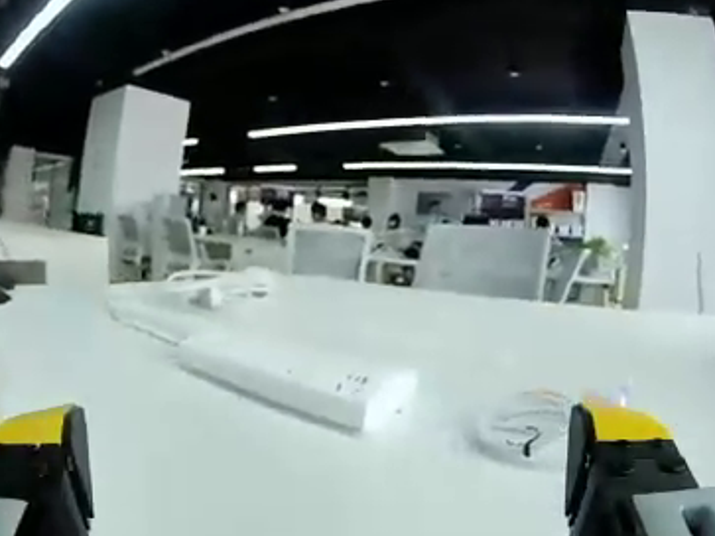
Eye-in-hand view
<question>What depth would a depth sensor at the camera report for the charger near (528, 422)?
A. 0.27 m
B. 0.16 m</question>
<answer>A</answer>
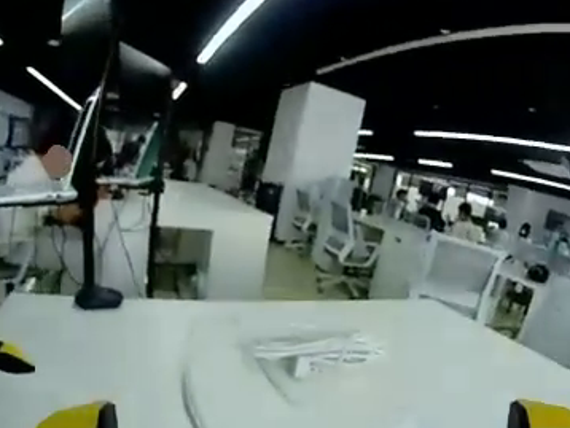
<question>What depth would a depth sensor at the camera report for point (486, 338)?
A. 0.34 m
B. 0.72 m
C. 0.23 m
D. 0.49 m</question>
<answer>B</answer>
